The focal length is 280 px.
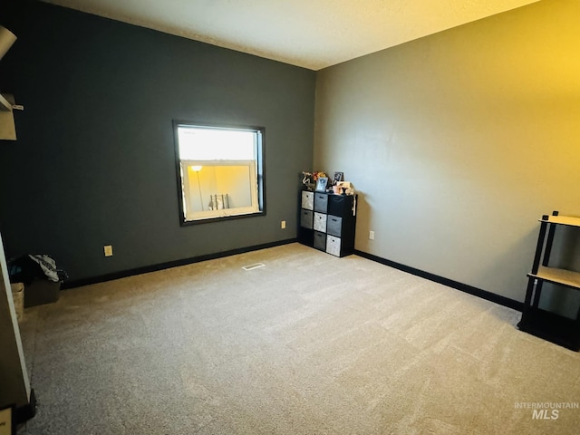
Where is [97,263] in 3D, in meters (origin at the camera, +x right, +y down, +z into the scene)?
(-2.03, 0.48, 2.90)

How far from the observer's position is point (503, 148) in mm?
2494

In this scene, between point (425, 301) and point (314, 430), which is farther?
point (425, 301)

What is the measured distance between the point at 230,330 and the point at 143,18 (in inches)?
117

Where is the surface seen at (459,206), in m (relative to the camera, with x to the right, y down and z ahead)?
(1.75, -0.12, 2.83)

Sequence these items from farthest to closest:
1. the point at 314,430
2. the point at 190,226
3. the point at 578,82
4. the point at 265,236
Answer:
the point at 265,236 > the point at 190,226 > the point at 578,82 > the point at 314,430

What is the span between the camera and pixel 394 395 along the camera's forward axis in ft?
5.21

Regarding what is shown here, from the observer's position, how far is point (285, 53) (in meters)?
3.50

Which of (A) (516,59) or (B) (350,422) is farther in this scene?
(A) (516,59)

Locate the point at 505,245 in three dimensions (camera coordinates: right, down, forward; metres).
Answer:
(2.01, 0.26, 2.57)

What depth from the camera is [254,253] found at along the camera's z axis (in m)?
3.96

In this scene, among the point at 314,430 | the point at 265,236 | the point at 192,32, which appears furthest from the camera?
the point at 265,236

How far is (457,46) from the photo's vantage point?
2670mm

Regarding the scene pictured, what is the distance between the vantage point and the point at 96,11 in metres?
2.50

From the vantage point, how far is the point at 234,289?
2857 millimetres

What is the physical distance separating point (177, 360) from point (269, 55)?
11.7ft

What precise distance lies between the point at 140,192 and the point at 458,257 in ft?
11.5

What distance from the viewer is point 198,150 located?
11.4ft

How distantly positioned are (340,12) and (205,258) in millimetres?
3064

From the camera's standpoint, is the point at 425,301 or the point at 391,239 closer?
the point at 425,301

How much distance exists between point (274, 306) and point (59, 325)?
1718 mm

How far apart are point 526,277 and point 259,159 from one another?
325 cm

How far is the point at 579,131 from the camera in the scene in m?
2.12
